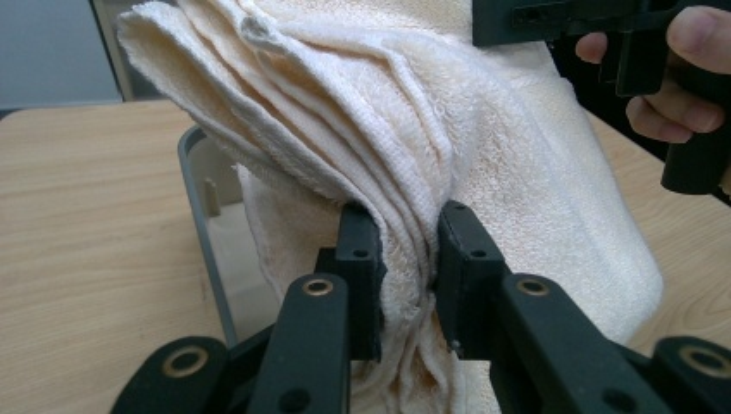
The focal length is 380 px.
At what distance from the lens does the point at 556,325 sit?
0.059 m

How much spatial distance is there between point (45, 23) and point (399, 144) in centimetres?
139.9

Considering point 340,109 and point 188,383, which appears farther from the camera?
point 340,109

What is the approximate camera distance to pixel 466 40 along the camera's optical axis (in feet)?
0.590

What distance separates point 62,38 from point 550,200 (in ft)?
4.694

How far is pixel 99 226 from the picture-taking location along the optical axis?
0.307 meters

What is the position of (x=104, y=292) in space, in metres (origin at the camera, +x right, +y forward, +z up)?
(-0.189, 0.268, -0.062)

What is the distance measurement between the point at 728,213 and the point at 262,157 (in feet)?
2.102

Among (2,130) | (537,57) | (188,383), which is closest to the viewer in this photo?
(188,383)

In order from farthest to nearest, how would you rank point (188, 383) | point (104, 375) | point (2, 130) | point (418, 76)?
point (2, 130) > point (104, 375) > point (418, 76) > point (188, 383)

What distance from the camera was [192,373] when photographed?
0.053 metres

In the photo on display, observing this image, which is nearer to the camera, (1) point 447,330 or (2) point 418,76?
(1) point 447,330

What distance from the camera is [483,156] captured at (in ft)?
0.382

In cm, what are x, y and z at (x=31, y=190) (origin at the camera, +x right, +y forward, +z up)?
(-28.9, 32.1, 1.4)

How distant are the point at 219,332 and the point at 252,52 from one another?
0.224 meters

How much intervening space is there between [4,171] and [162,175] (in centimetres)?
12.9

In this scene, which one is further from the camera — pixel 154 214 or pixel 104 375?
pixel 154 214

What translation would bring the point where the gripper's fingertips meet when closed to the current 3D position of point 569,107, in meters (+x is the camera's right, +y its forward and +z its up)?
(0.089, 0.066, 0.055)

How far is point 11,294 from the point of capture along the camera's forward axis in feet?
0.841

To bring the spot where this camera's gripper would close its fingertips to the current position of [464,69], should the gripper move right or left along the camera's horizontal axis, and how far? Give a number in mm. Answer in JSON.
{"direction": "right", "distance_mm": 22}

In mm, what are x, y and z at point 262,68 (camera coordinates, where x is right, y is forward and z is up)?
(-25, 90, 33)

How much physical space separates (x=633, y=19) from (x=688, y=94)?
56mm

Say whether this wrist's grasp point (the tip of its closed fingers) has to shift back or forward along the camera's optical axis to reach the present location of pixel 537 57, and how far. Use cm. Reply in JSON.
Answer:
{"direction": "forward", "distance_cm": 7.2}

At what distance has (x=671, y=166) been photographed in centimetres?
19.9

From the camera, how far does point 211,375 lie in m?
0.053

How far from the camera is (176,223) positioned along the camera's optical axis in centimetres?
32.3

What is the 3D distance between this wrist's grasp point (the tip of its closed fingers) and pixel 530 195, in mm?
46
